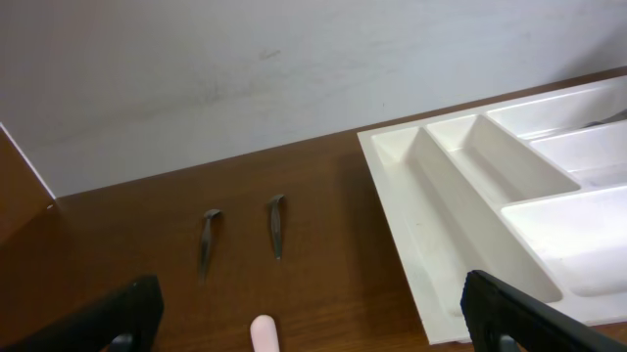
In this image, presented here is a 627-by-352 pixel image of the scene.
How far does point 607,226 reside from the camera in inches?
10.75

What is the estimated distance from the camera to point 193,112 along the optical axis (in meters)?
0.603

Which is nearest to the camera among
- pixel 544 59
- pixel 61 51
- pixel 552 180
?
pixel 552 180

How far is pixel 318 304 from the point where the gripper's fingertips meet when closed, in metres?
0.216

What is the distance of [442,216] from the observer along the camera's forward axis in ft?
1.178

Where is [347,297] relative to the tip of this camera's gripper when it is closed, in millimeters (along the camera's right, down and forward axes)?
(31, 78, 198)

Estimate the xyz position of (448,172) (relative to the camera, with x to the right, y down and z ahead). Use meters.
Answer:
(0.151, -0.005, 0.361)

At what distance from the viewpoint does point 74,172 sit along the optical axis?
0.642m

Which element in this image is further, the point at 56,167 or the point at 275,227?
the point at 56,167

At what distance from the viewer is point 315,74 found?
0.581 metres

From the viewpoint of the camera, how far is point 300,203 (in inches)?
17.40

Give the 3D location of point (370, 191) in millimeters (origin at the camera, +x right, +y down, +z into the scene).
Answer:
(75, 19, 430)

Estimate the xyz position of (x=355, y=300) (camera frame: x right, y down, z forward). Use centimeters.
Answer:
(3.6, 11.2, 28.8)

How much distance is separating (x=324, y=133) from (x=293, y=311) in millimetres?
404

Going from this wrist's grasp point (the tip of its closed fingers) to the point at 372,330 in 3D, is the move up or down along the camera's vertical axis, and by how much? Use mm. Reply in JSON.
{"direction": "down", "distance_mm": 93}

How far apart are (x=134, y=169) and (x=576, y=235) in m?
0.708

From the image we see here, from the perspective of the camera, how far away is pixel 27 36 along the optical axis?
528 millimetres

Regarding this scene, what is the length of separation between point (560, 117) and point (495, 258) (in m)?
0.304

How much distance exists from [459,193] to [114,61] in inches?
23.32

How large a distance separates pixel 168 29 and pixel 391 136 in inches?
16.34

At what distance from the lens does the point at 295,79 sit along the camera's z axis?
0.584 m

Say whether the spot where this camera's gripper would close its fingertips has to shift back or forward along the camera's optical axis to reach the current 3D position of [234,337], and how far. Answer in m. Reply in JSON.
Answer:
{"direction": "forward", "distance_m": 0.187}

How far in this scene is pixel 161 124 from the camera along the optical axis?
0.609 metres

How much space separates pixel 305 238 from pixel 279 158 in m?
0.237

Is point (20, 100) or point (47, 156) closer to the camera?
point (20, 100)

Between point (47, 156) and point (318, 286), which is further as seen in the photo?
point (47, 156)

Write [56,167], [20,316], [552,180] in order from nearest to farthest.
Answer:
1. [552,180]
2. [20,316]
3. [56,167]
